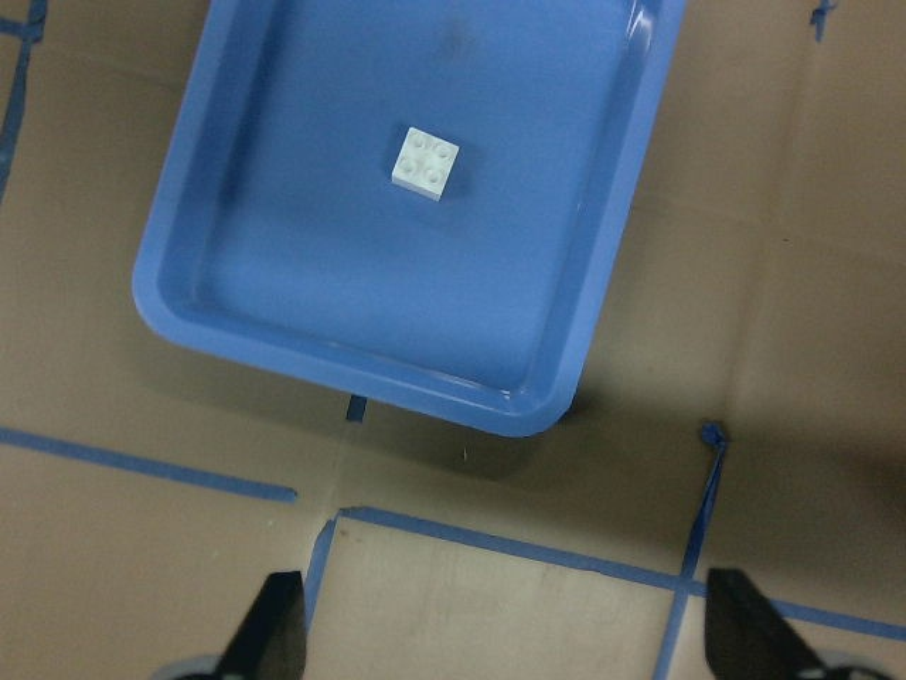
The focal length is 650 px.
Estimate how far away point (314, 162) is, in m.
0.409
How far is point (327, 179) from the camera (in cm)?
41.0
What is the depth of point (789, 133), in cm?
43.8
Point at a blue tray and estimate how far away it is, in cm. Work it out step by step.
Pixel: (288, 262)
Edge pixels: (183, 104), (622, 226)
Apparent size = √((622 − 183)² + (226 − 104)²) = 456 px
Actual size ≈ 26.6 cm
Depth = focal length × actual size / apparent size = 650 × 26.6 / 456 = 37.9 cm
